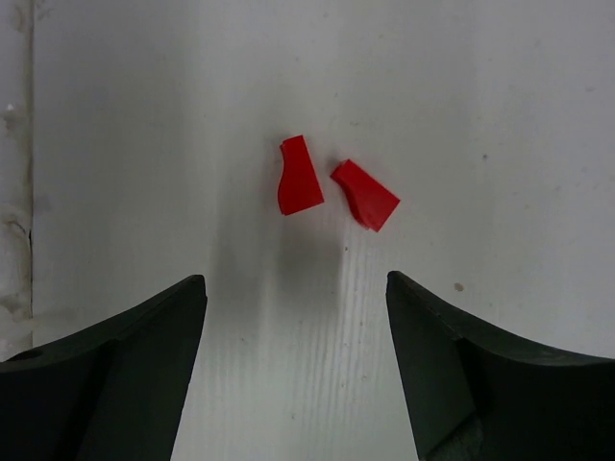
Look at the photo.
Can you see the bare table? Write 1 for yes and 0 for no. 1
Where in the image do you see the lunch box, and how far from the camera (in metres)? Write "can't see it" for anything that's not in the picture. can't see it
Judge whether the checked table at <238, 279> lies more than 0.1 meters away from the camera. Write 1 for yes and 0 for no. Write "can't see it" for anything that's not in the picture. can't see it
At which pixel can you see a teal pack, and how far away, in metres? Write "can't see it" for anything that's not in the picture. can't see it
